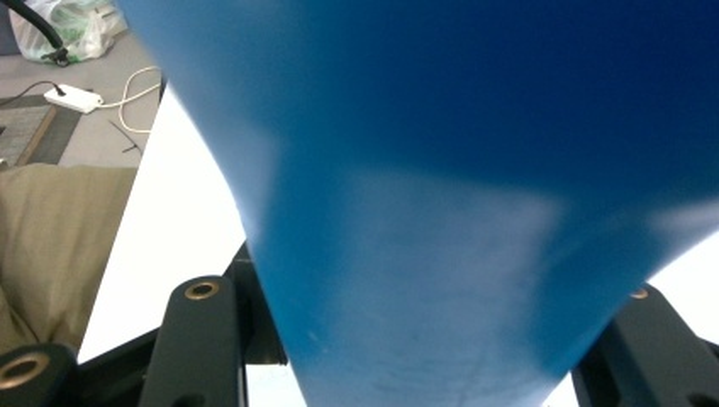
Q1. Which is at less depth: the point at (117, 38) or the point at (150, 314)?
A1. The point at (150, 314)

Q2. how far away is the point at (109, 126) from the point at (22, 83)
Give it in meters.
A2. 0.55 meters

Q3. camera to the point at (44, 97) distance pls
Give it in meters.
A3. 1.45 meters

